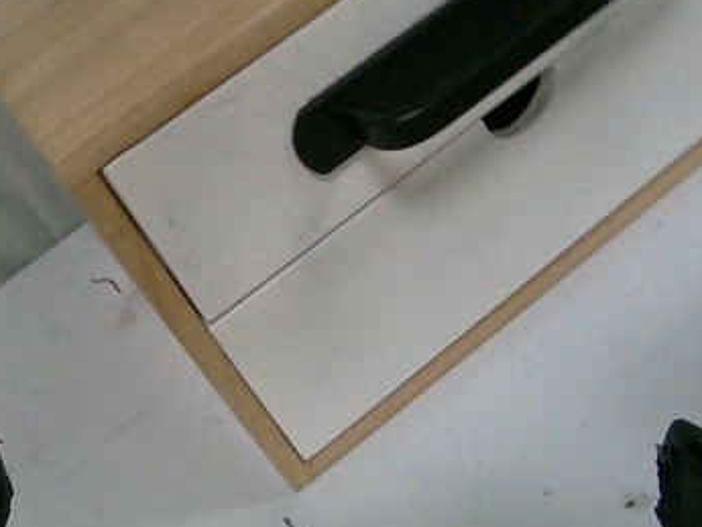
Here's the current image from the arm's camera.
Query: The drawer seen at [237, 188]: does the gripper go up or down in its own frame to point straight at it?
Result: down
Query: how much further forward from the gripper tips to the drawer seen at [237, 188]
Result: 18 cm
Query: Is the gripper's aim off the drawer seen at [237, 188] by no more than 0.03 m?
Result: no
